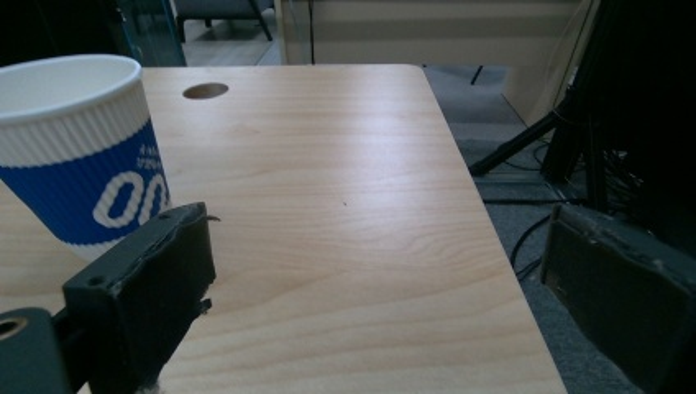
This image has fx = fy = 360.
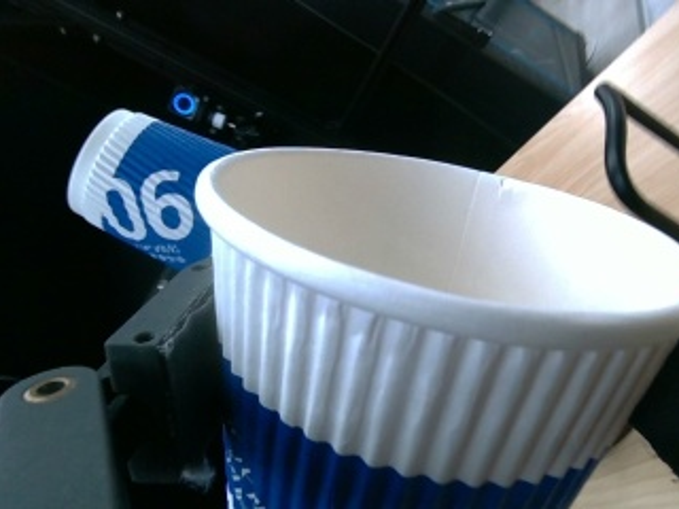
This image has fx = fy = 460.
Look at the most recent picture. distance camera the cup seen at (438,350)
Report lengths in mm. 47 mm
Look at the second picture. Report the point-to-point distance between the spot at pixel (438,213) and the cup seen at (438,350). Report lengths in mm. 73 mm
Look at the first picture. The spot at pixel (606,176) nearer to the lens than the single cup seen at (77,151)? no
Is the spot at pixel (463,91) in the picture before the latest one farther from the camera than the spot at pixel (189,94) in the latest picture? yes
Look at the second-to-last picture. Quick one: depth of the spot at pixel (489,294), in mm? 177 mm
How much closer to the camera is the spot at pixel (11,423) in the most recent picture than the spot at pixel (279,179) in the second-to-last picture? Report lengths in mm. 200 mm
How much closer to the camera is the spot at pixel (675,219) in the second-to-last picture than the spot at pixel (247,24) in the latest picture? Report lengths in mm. 289 mm
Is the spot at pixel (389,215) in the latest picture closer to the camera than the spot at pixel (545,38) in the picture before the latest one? yes
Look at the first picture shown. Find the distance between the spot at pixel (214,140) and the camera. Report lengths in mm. 307 mm
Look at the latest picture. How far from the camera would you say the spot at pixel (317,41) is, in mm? 1284 mm
